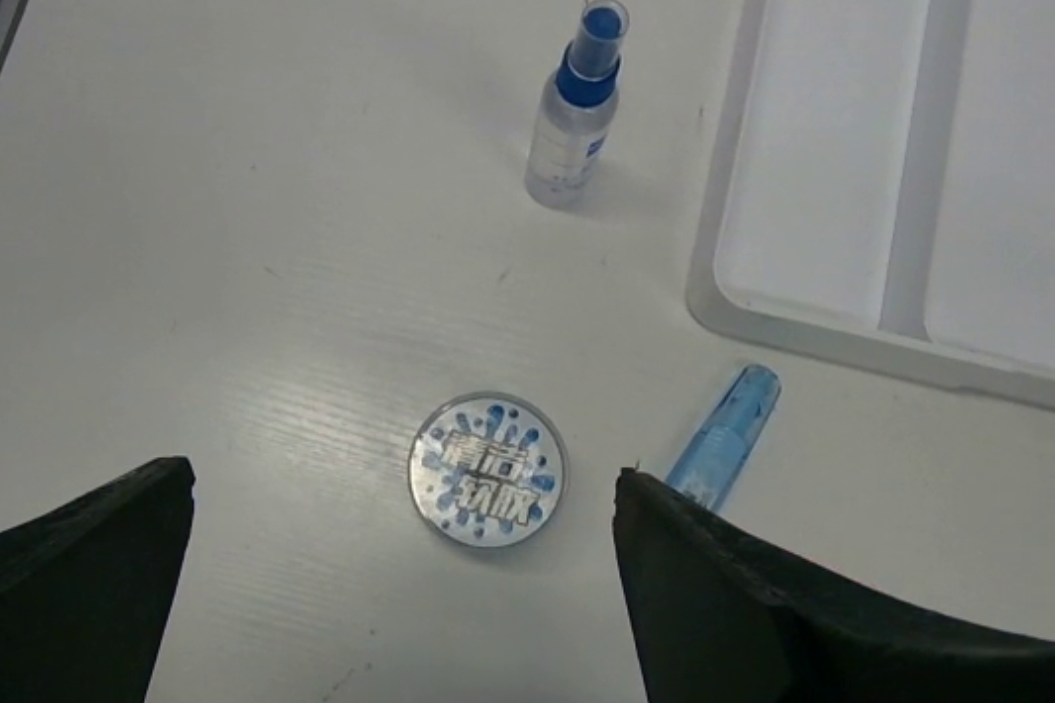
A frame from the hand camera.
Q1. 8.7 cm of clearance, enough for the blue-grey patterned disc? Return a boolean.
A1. True

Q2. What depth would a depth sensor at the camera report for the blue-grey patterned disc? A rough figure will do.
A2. About 30 cm from the camera.

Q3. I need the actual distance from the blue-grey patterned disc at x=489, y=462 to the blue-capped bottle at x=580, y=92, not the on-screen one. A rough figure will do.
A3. Roughly 15 cm.

